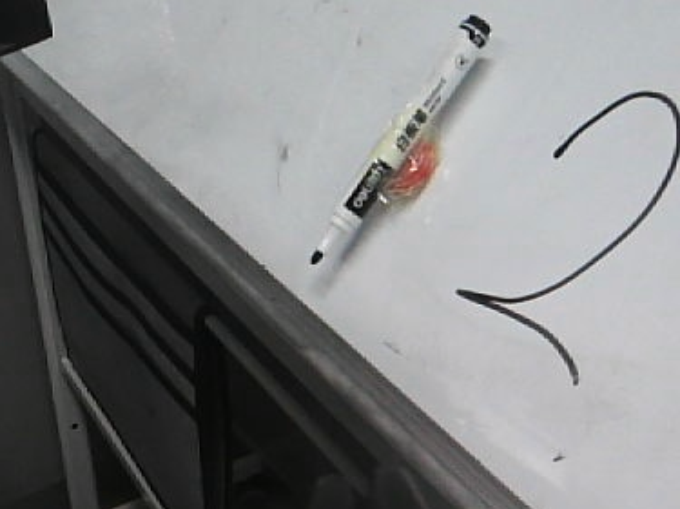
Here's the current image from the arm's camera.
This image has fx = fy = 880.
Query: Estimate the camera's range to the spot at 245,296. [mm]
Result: 466 mm.
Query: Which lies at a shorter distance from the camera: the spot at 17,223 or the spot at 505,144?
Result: The spot at 505,144.
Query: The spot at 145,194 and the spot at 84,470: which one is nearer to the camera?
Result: The spot at 145,194.
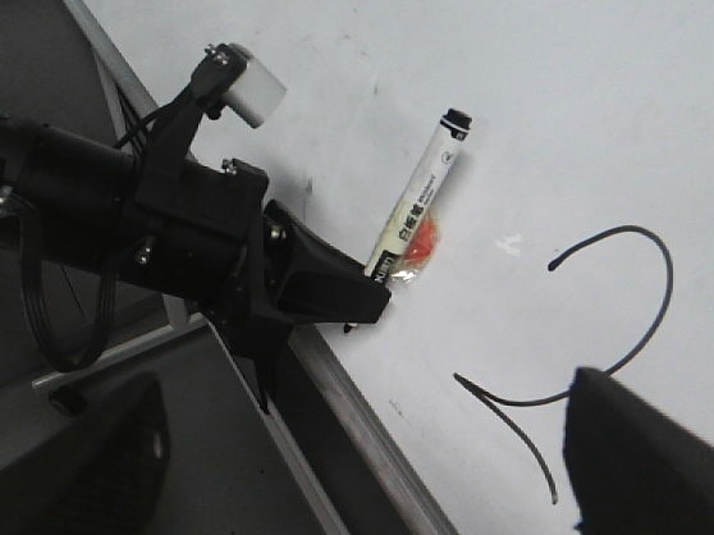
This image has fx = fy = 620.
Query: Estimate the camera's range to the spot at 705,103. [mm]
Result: 262 mm.
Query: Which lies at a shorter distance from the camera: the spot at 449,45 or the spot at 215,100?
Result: The spot at 215,100.
